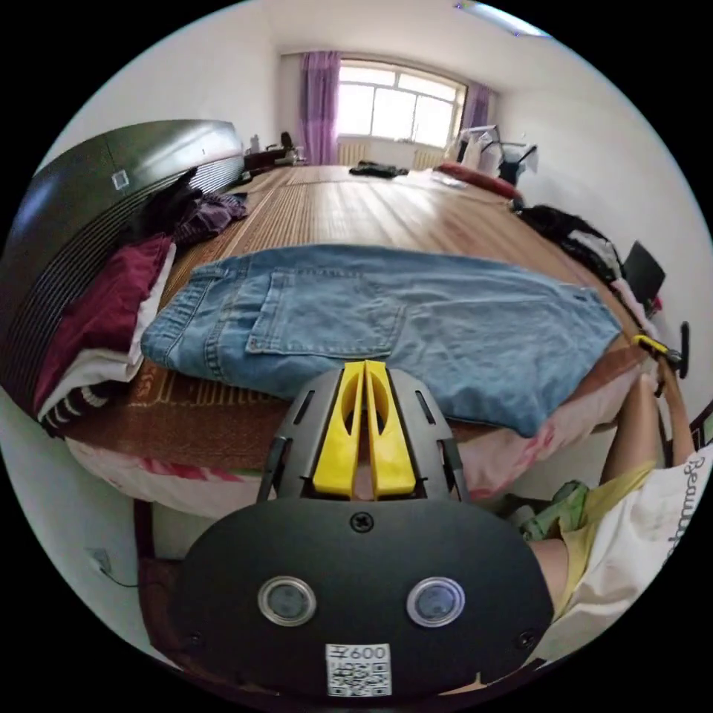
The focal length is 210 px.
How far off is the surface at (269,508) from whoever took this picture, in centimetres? 4.9cm
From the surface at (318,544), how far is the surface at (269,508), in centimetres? 1.8cm
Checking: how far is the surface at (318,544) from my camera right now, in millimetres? 42mm
